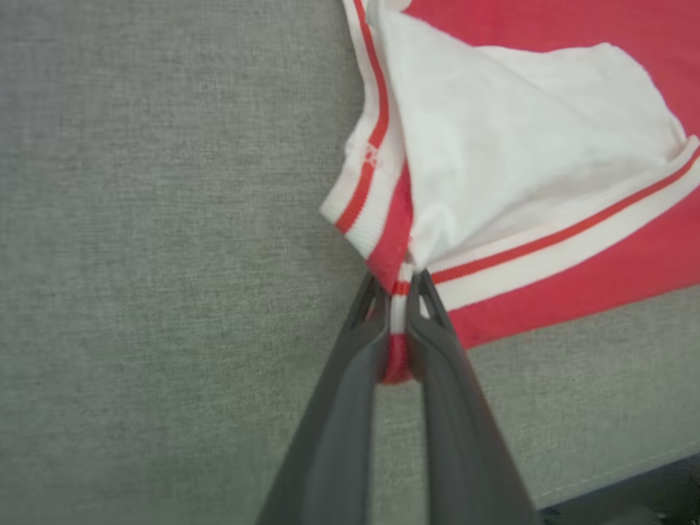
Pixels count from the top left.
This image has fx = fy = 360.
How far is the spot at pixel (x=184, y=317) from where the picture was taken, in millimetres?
About 120 millimetres.
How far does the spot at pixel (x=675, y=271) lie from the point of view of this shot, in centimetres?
About 13.9 centimetres.
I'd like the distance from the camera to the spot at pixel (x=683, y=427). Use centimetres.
About 13.8 centimetres.
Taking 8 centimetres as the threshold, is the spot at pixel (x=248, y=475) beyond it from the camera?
Yes.
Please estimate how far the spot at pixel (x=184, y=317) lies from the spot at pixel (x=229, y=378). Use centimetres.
About 2.5 centimetres.
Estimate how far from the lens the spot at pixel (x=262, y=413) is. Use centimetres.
About 12.2 centimetres.
